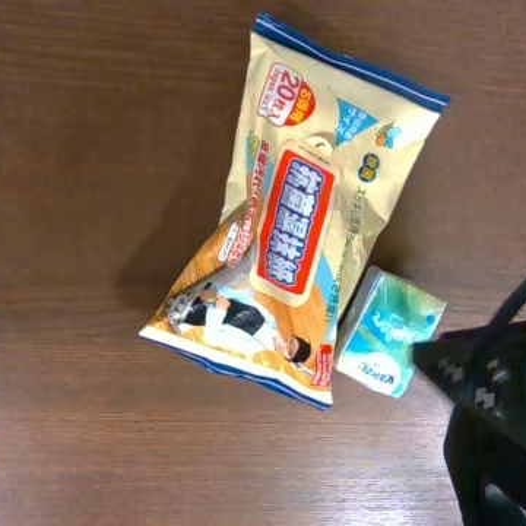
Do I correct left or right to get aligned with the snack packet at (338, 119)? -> Right.
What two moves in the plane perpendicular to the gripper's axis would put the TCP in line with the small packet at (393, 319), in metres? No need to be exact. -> 0.12 metres right and 0.10 metres down.
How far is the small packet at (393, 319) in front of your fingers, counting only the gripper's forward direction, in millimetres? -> About 200 millimetres.
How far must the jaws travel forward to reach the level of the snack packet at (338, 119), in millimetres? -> About 243 millimetres.
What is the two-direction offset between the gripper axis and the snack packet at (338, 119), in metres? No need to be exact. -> 0.08 metres right and 0.02 metres up.
